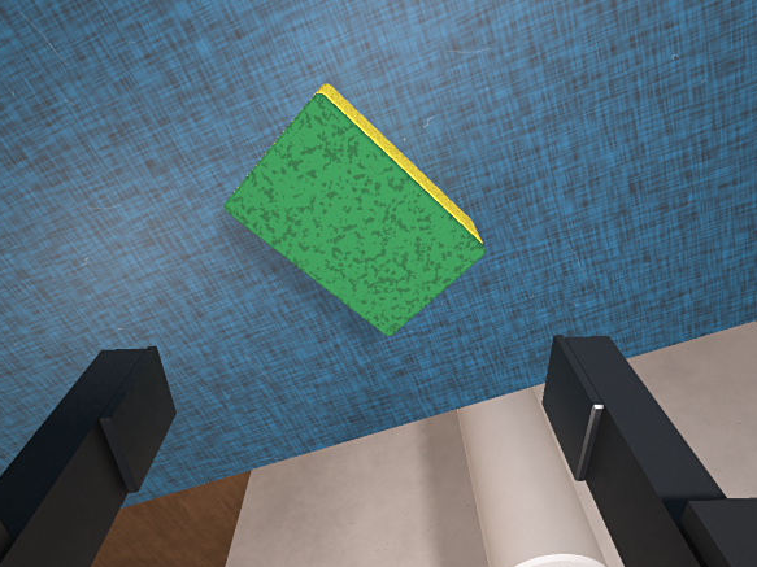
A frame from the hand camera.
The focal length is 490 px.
You're trying to reach the spot at x=494, y=114. Move left or right?
A) right
B) left
A

would 6 centimetres of forward travel leave the gripper short of the sponge
A) Yes
B) No
A

From fingertips to the spot at x=220, y=55, what's the distance?
A) 17 centimetres
B) 61 centimetres
C) 32 centimetres
D) 9 centimetres
A

How much further along its pointing direction must the tool tip go to reach the level of the spot at x=494, y=114?
A) 124 centimetres
B) 30 centimetres
C) 61 centimetres
D) 15 centimetres
D

To aim the TCP right at the spot at x=494, y=114, is that up or down in the image?
A) up
B) down
A

